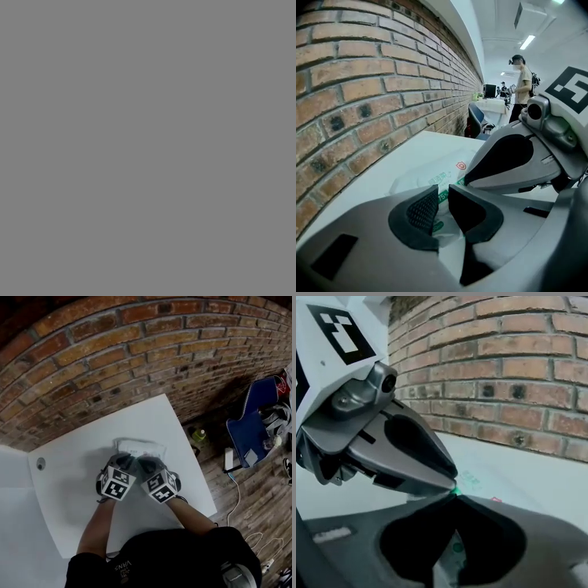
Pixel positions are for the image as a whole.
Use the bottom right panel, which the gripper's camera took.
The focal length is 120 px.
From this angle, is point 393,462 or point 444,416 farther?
point 444,416

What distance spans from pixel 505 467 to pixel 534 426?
0.442ft

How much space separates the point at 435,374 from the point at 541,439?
0.39m

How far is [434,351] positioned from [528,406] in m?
0.35

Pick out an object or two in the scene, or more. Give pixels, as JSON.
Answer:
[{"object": "pack", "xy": [471, 480]}]

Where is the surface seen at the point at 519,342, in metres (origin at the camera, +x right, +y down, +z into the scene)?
(0.180, -0.236, 0.193)

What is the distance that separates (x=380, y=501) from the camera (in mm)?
192

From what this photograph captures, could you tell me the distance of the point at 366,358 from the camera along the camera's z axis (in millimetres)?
75

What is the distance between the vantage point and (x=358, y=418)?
0.260 ft

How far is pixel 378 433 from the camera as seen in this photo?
9.0cm

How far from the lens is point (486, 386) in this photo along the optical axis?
287 mm

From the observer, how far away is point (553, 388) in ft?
0.61

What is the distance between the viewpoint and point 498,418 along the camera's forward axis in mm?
297

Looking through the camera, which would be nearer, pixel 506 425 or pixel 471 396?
pixel 506 425

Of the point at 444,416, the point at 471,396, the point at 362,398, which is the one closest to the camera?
the point at 362,398

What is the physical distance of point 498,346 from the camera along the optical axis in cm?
22.8

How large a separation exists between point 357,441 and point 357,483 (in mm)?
225

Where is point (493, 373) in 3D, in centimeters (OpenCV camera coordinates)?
(13.2, -17.8, 26.3)
